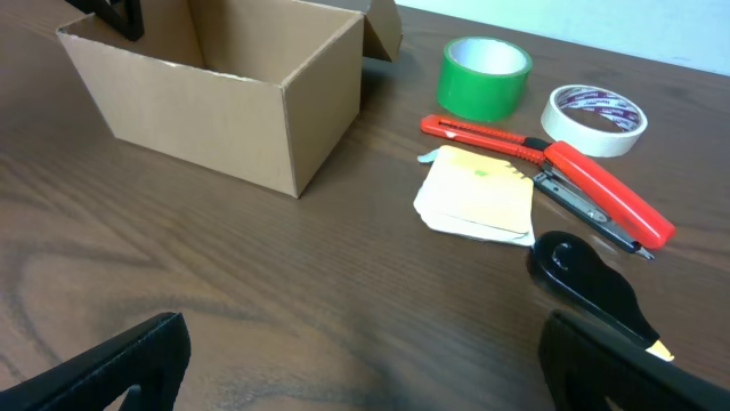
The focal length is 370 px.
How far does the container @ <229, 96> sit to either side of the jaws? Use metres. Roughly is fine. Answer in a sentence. The lateral move that lines the hand up with the container @ <229, 96> is 0.09 metres left.
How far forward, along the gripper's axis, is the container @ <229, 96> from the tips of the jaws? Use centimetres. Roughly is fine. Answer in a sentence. To be level with the container @ <229, 96>, the gripper must still advance 18 centimetres.
